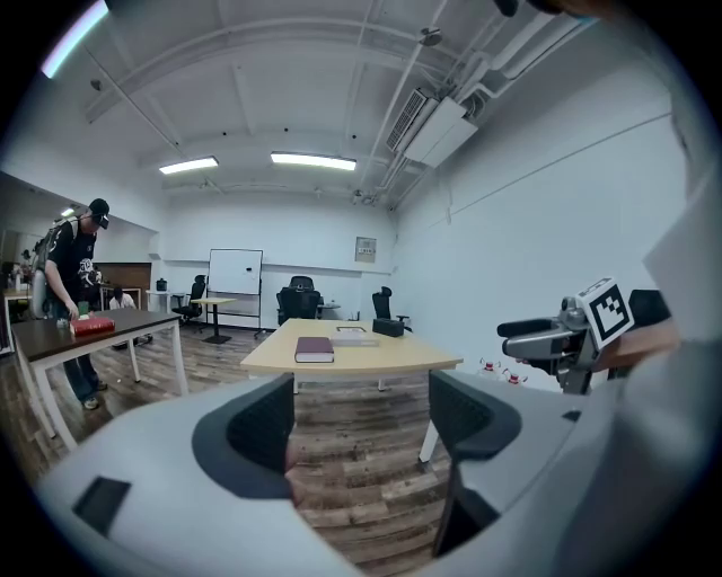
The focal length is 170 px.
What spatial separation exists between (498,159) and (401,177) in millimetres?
1835

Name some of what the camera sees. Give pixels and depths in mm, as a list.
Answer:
- maroon book (314, 351): 658 mm
- pale book (352, 337): 923 mm

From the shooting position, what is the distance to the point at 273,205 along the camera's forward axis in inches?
125.18

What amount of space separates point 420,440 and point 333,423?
0.66 meters

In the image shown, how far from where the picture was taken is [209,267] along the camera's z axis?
2799mm

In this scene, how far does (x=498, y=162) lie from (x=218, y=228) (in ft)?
15.84

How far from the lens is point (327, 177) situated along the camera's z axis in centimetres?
292.7

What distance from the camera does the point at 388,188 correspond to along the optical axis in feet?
9.86

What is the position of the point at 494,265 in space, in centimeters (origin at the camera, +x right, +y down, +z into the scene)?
(130.0, -24.8, 139.4)

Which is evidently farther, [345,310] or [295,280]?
[345,310]

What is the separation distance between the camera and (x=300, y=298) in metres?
2.09

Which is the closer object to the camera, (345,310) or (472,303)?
(472,303)

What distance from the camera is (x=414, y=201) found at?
9.499 ft

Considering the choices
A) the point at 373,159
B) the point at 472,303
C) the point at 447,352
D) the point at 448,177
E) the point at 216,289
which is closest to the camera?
the point at 447,352

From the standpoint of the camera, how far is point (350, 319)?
3632 mm

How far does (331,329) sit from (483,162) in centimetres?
236.5

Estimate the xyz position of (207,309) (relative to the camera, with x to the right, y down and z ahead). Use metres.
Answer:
(-3.329, 0.402, 2.928)

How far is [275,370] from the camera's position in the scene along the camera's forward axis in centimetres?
55.6
